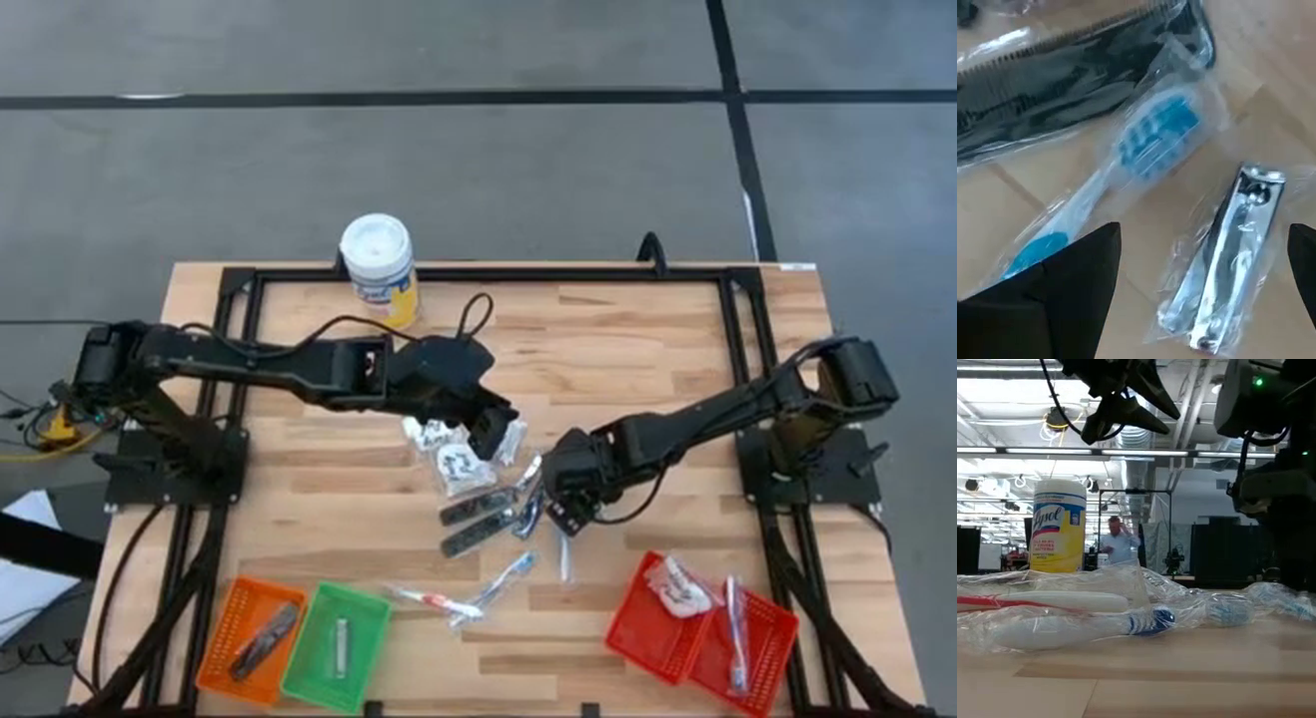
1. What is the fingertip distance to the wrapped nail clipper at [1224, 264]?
20 mm
